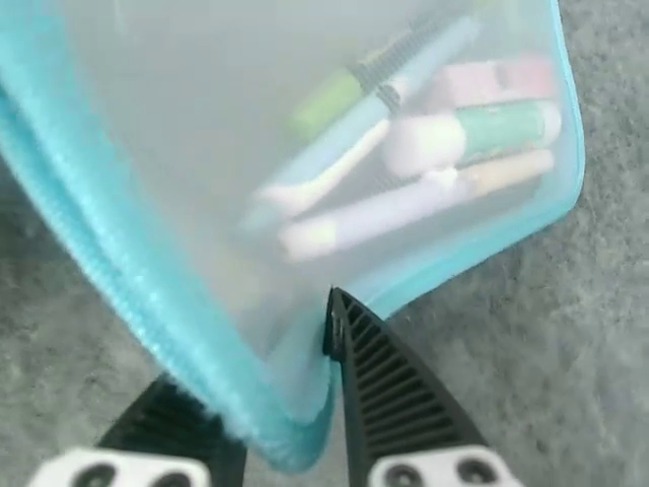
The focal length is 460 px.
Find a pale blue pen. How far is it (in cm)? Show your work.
Position in the image: (320, 166)
Endpoints: (349, 111), (377, 144)
Size in pixels = √((377 - 349)² + (144 - 111)²) = 43 px
Actual size ≈ 1.5 cm
Depth = focal length × actual size / size in pixels = 460 × 1.5 / 43 = 16.0 cm
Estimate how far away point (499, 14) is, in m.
0.194
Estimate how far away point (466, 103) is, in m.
0.186
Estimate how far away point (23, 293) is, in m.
0.167
